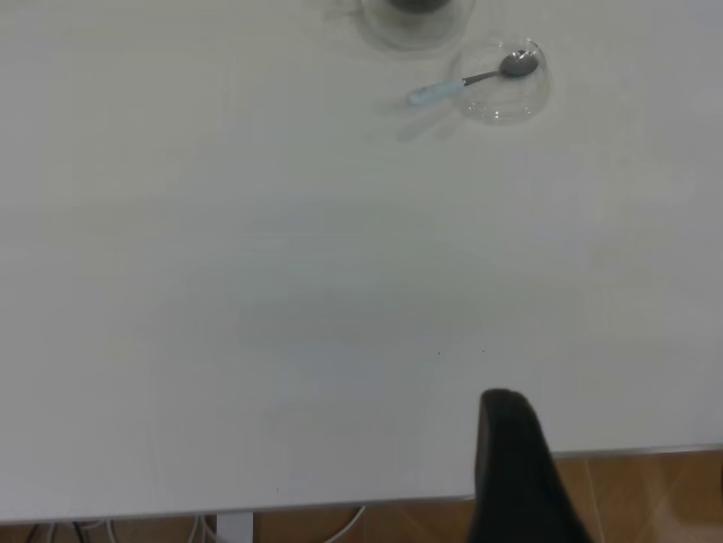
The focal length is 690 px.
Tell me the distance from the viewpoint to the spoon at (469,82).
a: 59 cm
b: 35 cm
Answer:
a
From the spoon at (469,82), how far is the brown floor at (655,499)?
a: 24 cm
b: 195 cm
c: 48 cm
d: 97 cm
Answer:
d
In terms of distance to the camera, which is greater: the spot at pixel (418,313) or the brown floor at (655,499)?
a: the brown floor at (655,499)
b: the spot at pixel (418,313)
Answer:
a
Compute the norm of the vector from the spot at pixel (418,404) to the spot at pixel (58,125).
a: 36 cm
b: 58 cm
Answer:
a
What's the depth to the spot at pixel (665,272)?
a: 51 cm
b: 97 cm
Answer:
a
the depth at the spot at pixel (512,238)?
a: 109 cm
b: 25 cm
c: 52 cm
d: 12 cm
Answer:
c
